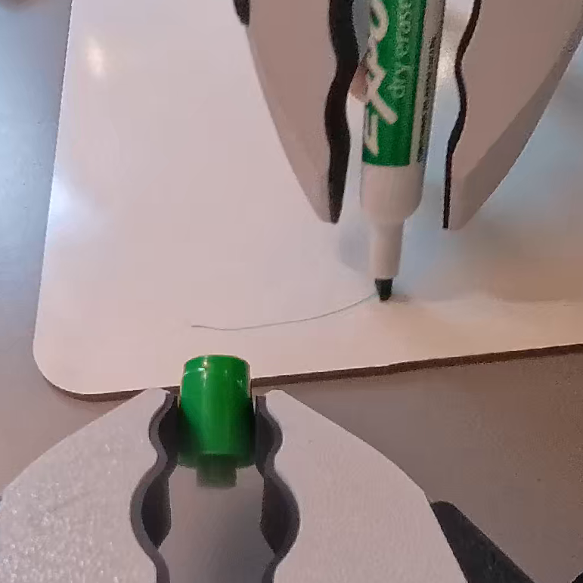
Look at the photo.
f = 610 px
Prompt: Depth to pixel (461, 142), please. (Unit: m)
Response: About 0.17 m.

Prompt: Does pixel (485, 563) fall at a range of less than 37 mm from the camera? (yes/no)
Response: No.

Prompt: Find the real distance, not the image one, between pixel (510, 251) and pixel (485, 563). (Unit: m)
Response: About 0.14 m.

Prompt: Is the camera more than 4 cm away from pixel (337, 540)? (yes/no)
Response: Yes.

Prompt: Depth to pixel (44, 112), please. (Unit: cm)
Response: About 27 cm.

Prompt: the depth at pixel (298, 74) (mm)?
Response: About 175 mm.

